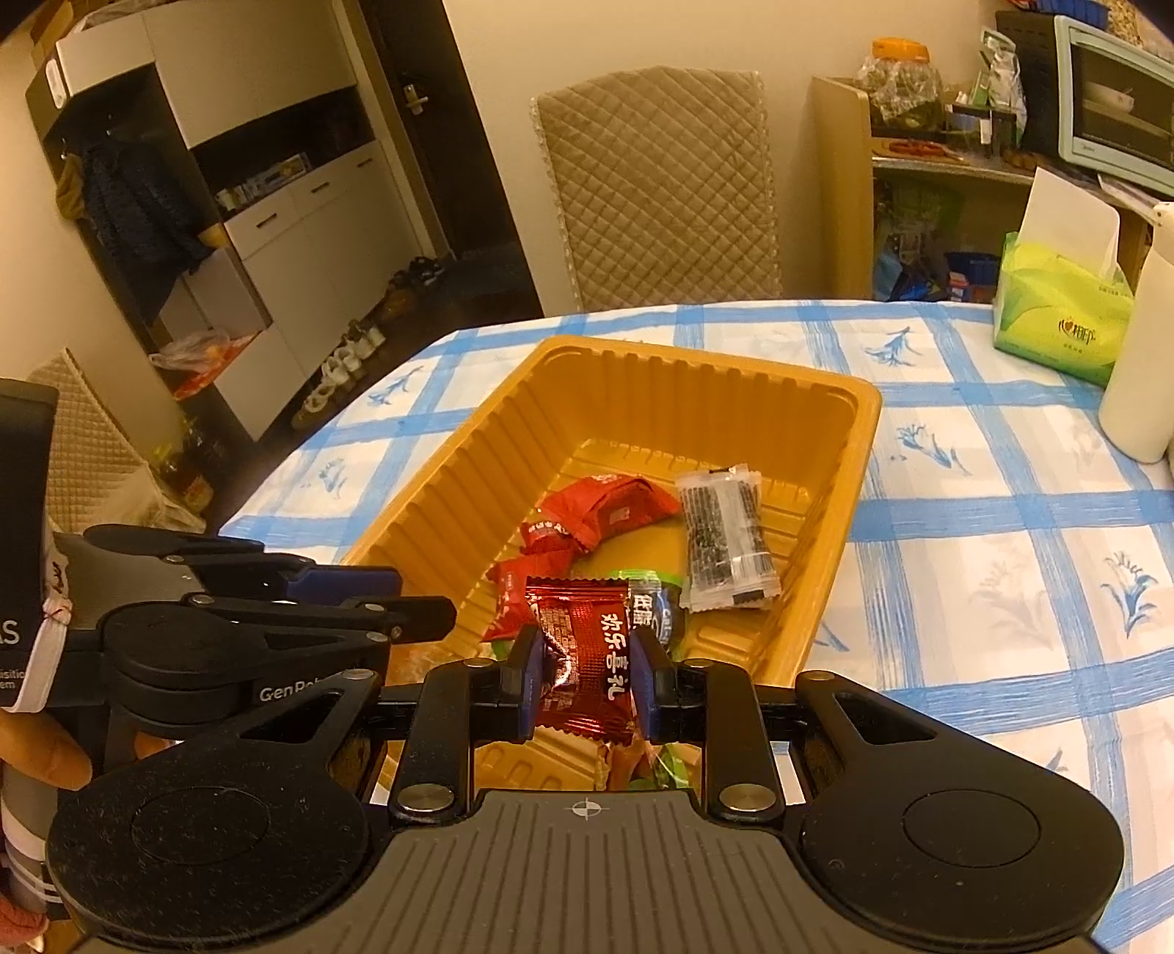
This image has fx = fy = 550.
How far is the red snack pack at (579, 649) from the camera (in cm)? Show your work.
True span ≈ 4.3 cm
Edge pixels: (576, 580), (583, 735)
Span in the image = √((583 - 576)² + (735 - 580)²) = 155 px
Depth = focal length · true span / span in the image = 550 · 4.3 / 155 = 15.3 cm
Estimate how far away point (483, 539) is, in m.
0.32
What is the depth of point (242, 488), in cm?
183.8
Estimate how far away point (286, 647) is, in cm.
13.3
